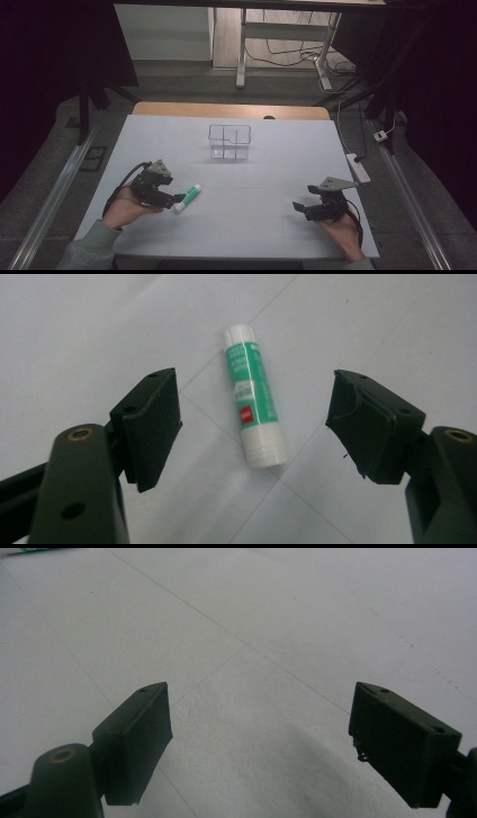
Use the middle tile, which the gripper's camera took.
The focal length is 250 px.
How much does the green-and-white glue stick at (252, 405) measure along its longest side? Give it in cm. I'd guess 9.7 centimeters.
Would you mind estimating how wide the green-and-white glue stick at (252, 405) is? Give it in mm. It measures about 24 millimeters.
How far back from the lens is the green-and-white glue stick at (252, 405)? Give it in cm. Close to 15.3 centimeters.
